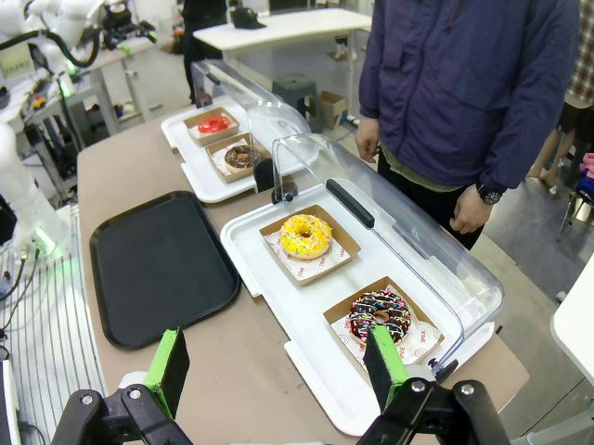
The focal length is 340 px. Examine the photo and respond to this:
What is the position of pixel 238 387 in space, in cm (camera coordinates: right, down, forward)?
(-8.5, 22.9, 44.5)

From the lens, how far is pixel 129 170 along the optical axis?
83.0 centimetres

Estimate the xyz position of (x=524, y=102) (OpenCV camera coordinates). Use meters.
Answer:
(0.408, -0.228, 0.474)

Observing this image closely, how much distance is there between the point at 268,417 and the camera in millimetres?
411

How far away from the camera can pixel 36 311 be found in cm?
66.9

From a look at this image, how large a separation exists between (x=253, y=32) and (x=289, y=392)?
1851mm

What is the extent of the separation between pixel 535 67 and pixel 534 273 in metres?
1.504

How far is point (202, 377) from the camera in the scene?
1.495 feet

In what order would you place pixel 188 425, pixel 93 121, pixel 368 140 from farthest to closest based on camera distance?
pixel 93 121
pixel 368 140
pixel 188 425

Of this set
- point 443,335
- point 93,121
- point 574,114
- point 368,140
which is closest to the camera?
point 443,335

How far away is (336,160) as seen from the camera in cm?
59.2

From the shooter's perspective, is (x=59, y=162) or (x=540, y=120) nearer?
(x=540, y=120)

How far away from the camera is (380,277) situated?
56.0cm

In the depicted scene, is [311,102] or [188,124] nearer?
[188,124]

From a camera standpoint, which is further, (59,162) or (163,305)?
(59,162)

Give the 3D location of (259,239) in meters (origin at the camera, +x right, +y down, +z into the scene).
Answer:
(-0.072, 0.019, 0.628)

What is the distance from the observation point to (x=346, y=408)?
0.407 metres

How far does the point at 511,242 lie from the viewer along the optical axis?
1703 millimetres

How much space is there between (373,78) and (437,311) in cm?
57.1

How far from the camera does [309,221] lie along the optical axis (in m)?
0.612

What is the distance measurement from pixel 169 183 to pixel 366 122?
532mm

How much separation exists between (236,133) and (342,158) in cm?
41.7

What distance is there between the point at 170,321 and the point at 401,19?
72.3cm
